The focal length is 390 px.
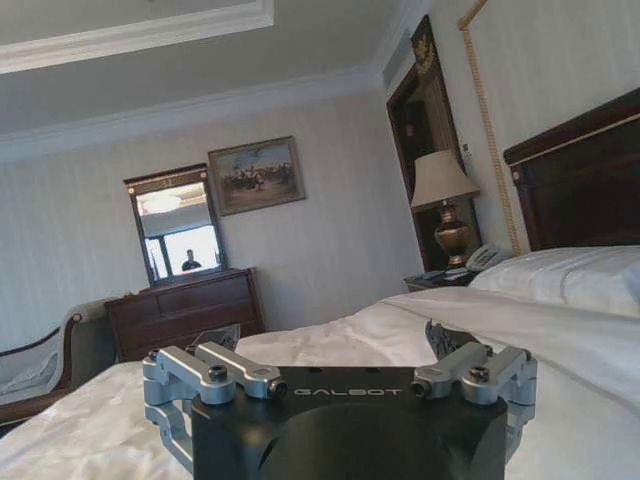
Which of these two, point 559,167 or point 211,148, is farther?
point 211,148

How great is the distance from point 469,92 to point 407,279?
1228 millimetres

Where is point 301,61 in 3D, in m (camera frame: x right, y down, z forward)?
(-0.122, -1.599, 3.429)

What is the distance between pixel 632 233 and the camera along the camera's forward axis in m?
1.451

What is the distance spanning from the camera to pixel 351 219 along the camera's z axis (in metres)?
3.786

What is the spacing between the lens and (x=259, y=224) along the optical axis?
370.7cm

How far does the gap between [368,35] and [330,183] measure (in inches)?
51.60

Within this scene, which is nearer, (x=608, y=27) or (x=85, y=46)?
(x=608, y=27)

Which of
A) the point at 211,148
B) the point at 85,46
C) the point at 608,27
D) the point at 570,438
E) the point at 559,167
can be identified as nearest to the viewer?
the point at 570,438

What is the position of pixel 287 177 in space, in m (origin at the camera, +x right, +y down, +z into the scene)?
(-0.265, -0.626, 3.739)

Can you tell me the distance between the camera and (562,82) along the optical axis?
5.412ft

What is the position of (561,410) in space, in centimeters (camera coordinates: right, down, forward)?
(31.8, 21.6, 50.0)

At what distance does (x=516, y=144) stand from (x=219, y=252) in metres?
2.598

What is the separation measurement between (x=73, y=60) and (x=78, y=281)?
75.01 inches

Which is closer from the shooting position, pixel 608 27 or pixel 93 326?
pixel 608 27

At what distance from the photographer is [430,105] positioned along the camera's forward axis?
9.386 feet

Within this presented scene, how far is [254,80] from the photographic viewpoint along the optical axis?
3561mm

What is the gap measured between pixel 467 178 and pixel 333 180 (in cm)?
158.2

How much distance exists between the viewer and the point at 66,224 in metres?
3.544

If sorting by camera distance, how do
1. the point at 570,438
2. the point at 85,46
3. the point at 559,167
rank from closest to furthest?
the point at 570,438
the point at 559,167
the point at 85,46

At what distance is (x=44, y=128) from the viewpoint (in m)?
3.486

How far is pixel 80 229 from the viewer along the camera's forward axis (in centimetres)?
355.4

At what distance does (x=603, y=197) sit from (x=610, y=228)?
0.416 feet
